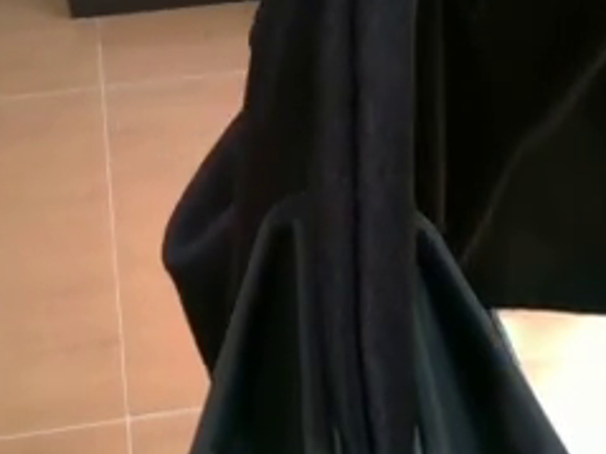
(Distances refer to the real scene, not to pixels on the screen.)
- distance between pixel column 51, row 292 and pixel column 69, row 351: 0.4 feet
- pixel column 117, row 206 z-depth: 5.2 feet
- more distant of pixel column 117, row 445 / pixel column 3, row 74: pixel column 3, row 74
- pixel column 6, row 171 z distance from camera: 5.3 feet
- depth to pixel column 51, row 292: 4.7 feet
- camera depth of pixel column 34, row 447: 4.1 feet
- pixel column 69, row 351 depth from viewpoint: 4.4 feet
